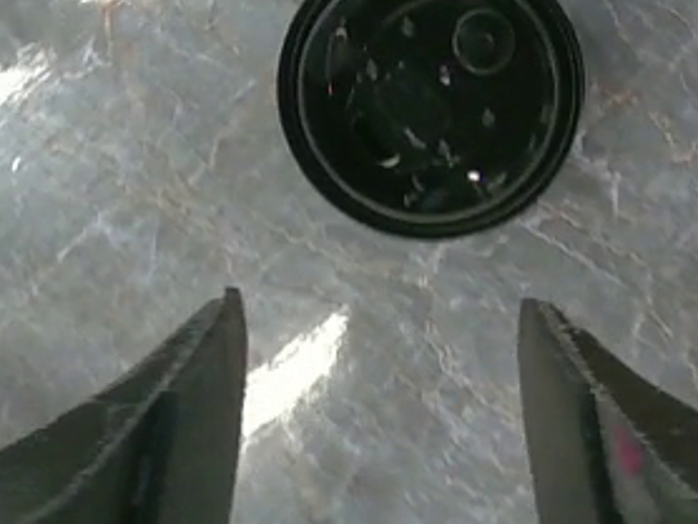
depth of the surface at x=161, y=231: 365 millimeters
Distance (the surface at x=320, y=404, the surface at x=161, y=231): 87 millimeters
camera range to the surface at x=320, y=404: 374 millimeters
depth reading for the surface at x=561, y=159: 286 millimeters
